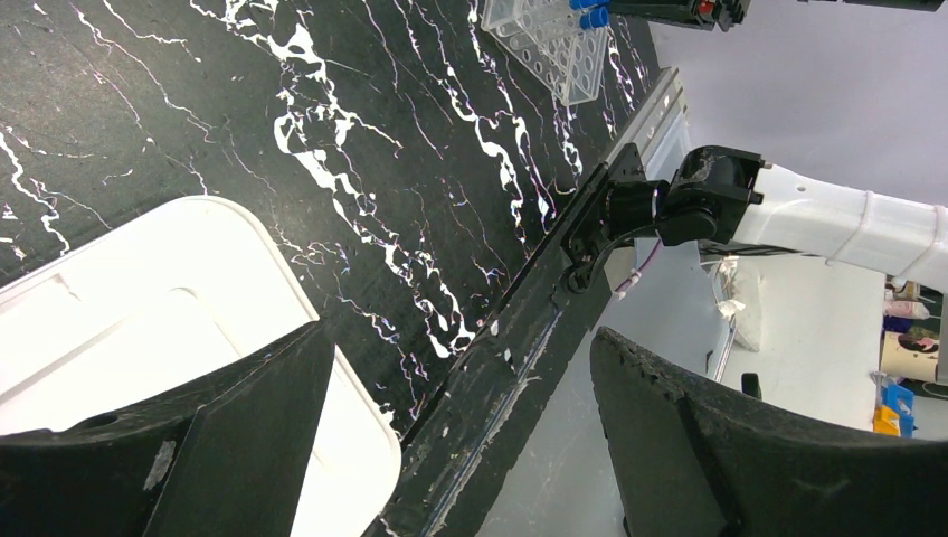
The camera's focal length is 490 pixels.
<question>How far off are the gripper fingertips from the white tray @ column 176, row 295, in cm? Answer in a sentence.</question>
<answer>That's about 15.6 centimeters.</answer>
